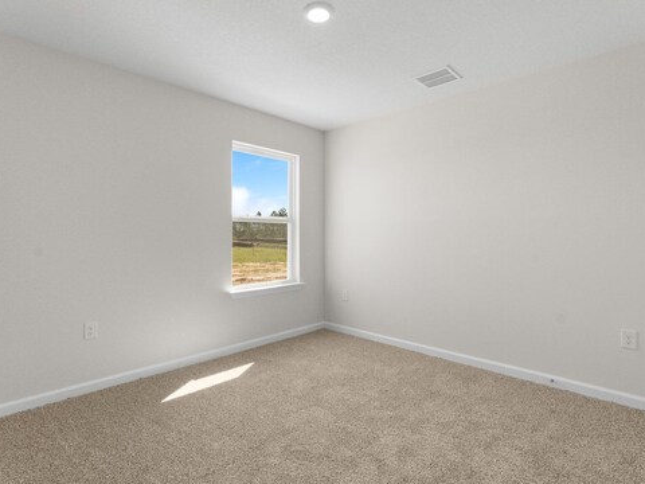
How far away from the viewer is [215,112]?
11.2 feet

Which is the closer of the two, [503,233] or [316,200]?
[503,233]

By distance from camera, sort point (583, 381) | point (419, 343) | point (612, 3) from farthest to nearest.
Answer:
point (419, 343) → point (583, 381) → point (612, 3)

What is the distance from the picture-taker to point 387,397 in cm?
260

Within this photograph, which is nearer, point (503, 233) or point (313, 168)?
point (503, 233)

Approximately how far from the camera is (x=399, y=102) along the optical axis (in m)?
3.49

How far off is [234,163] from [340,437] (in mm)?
2618

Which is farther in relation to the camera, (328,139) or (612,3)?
(328,139)

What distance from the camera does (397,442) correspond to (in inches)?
79.4

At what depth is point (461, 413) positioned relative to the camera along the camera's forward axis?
2.35 metres

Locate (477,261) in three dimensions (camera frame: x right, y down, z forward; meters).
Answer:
(1.32, 0.17, 3.20)

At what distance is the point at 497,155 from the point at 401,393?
2016 mm

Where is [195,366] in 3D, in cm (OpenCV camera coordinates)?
(-107, 105, 319)

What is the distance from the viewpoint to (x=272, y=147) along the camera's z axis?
3894 mm

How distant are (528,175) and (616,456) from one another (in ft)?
6.21

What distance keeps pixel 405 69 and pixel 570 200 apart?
5.04ft

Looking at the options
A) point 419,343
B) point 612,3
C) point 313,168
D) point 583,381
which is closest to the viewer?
point 612,3

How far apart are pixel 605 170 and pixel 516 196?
0.59 metres

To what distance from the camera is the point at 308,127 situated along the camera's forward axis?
427cm

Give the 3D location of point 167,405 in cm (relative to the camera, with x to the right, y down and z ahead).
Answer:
(-101, 106, 247)

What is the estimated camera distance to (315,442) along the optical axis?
2022 millimetres

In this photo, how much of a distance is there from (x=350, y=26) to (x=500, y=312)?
2409mm

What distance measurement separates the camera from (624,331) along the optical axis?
97.4 inches
